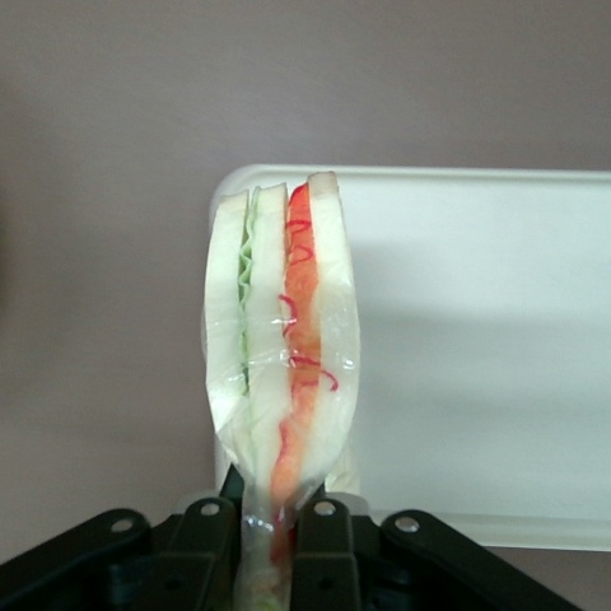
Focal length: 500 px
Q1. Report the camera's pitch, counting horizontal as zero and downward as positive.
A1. 79 deg

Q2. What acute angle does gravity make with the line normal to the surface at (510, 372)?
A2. 0 deg

